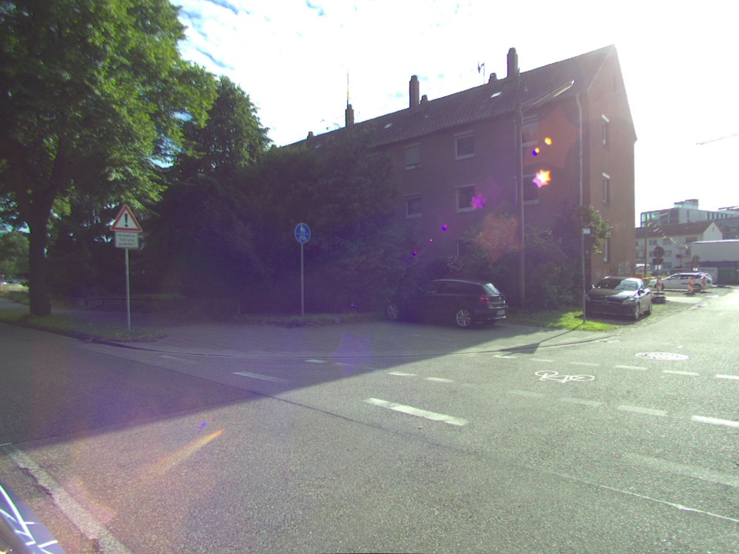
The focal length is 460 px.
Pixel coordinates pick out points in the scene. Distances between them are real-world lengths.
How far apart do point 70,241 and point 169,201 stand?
74.8 feet

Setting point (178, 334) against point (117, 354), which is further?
point (178, 334)

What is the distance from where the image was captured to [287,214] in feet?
58.1

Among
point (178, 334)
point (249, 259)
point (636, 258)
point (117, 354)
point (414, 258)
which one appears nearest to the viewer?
point (117, 354)

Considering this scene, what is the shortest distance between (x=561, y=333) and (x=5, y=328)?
19.0 m

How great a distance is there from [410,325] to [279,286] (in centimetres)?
550

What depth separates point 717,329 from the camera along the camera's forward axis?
1302 centimetres

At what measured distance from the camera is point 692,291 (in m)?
34.0

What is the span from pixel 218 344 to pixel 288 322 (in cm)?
319

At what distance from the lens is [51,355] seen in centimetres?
1007

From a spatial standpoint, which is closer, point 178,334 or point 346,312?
point 178,334

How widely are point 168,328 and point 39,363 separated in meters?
5.61

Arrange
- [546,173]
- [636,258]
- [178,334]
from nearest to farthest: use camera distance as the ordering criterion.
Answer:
[178,334]
[546,173]
[636,258]

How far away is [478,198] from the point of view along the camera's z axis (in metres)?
23.8

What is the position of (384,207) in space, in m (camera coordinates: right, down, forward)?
(0.59, -2.52, 17.20)

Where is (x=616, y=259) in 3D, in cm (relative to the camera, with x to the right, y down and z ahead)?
(1275, -89, 2360)

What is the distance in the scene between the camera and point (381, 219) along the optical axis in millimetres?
18309

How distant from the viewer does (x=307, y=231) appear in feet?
47.0

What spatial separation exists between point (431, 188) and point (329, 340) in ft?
52.8

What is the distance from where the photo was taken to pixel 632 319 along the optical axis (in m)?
16.4

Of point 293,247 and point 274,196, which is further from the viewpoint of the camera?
point 274,196

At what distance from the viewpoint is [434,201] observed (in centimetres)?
2565

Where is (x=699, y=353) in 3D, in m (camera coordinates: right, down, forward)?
(6.24, 1.42, 8.64)
